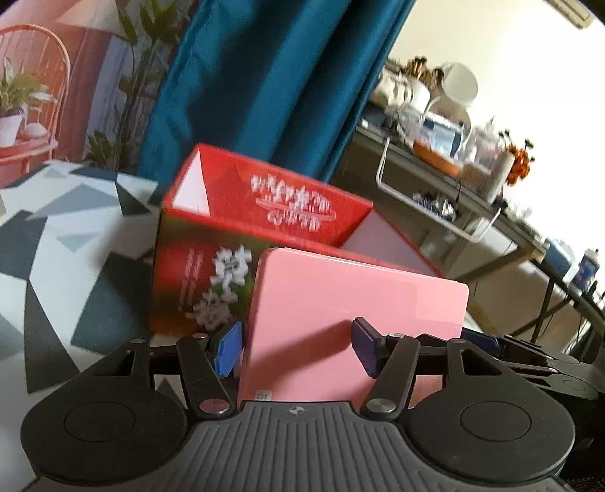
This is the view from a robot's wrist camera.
What depth would a depth sensor at the camera report for the spot at pixel (x=106, y=161)? Use cm. Round it. Answer in a sentence. The estimated depth of the spot at pixel (x=106, y=161) from the camera is 81 cm.
How far from the camera would you say the spot at pixel (x=311, y=69) is? Use cm. Round it. Answer in a sentence. Relative to the camera, the spot at pixel (x=311, y=69) sits at a depth of 43 cm.
what depth is the spot at pixel (x=199, y=256) at
Use cm. Round it. Answer in a sentence. The camera is separated from the spot at pixel (x=199, y=256) by 20 cm.
How far back from the lens is the spot at pixel (x=123, y=444)? Use cm. Round it. Answer in a sentence. The range from the camera to the spot at pixel (x=123, y=444) is 4 cm.
From this vantage point, how far off is the spot at pixel (x=399, y=358)? Use cm. Round it. Answer in a sentence. From the lens, the spot at pixel (x=399, y=358) is about 8 cm away.
I'm wondering how far the spot at pixel (x=199, y=256) is from the spot at pixel (x=309, y=147). Use cm. Round it. Answer in a sentence. Taking depth into account, the spot at pixel (x=309, y=147) and the spot at pixel (x=199, y=256) are 42 cm apart.
Camera-wise, the spot at pixel (x=393, y=217) or the spot at pixel (x=309, y=147), which is closer? Answer in a sentence. Depth-wise, of the spot at pixel (x=393, y=217) and the spot at pixel (x=309, y=147), the nearer is the spot at pixel (x=309, y=147).
distance from the spot at pixel (x=123, y=444) to the spot at pixel (x=311, y=69)? Use cm. Round it. Answer in a sentence. The segment joining the spot at pixel (x=123, y=444) and the spot at pixel (x=311, y=69) has a length of 54 cm.
